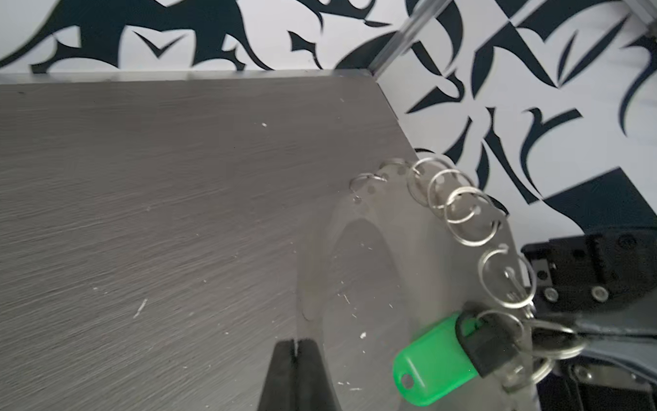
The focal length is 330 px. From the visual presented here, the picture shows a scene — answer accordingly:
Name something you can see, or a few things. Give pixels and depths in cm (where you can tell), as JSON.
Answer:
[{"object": "small rings", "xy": [465, 209]}, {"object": "key", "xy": [437, 366], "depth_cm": 15.9}]

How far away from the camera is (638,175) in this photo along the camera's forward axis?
62.0 centimetres

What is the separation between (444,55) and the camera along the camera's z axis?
0.801 metres

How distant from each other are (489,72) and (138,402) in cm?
83.4

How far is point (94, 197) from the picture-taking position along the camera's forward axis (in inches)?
15.80

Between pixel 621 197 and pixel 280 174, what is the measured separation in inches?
24.06

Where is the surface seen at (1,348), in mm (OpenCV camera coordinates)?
(-333, 135, 307)

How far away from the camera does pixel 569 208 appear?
703mm

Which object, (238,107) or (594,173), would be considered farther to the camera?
(594,173)

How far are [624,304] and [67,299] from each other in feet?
1.547

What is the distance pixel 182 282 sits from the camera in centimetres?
42.7

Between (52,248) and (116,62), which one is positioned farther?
(116,62)

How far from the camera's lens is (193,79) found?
0.571m

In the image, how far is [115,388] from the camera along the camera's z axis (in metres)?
0.350

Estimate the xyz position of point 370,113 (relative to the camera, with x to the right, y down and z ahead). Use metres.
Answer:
(0.101, -0.217, 0.813)

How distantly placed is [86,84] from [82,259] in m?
0.257

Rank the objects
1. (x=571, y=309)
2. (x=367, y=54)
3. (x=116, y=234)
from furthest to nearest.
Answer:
(x=367, y=54), (x=116, y=234), (x=571, y=309)

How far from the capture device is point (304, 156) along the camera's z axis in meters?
0.636
